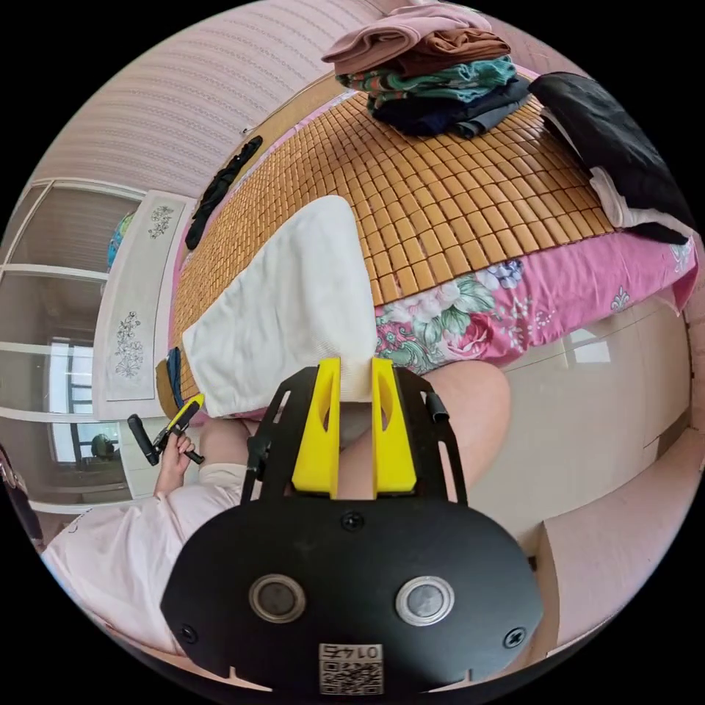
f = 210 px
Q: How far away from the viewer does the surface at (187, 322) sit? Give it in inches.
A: About 39.2 in.
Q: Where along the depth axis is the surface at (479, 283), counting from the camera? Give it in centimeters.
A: About 26.6 cm.
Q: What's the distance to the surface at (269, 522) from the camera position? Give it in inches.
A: About 1.7 in.
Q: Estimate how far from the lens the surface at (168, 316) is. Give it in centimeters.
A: About 136.9 cm.
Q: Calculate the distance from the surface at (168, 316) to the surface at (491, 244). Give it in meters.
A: About 2.148 m.
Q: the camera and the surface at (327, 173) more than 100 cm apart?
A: No.
